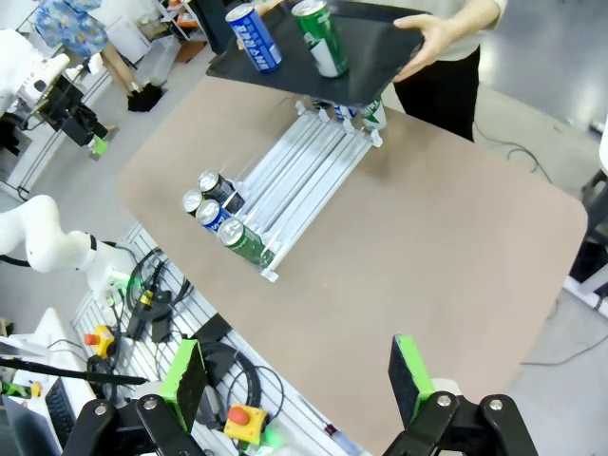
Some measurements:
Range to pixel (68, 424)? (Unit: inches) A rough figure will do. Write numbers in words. Thirty-two inches
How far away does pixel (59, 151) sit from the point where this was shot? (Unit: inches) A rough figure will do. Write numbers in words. One hundred thirty-five inches
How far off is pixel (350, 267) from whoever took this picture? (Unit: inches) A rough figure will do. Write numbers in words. Twenty-five inches
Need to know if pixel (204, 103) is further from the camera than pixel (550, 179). No
